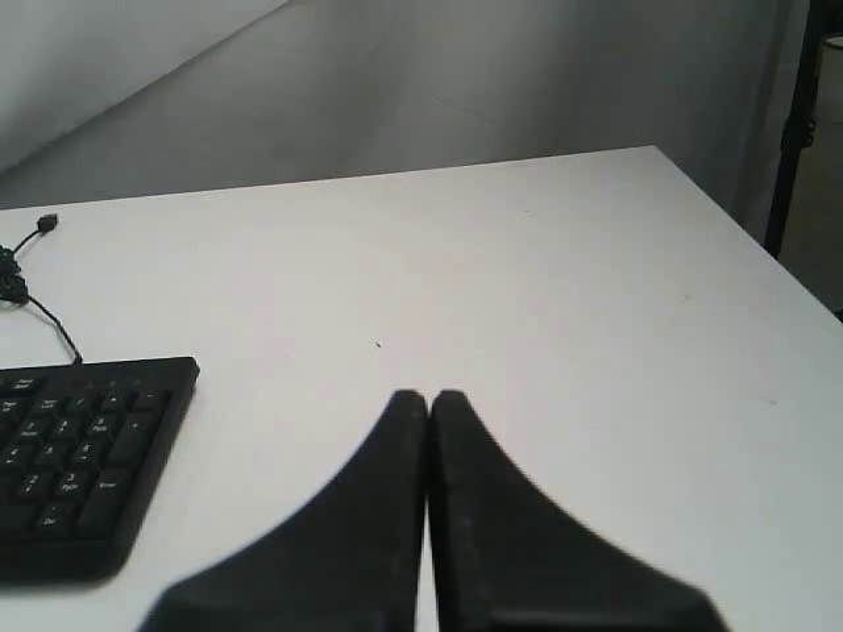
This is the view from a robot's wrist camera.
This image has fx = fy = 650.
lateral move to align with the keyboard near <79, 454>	left by 17.6 centimeters
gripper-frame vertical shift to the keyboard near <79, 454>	down by 12.6 centimeters
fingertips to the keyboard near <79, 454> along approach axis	19.0 centimeters
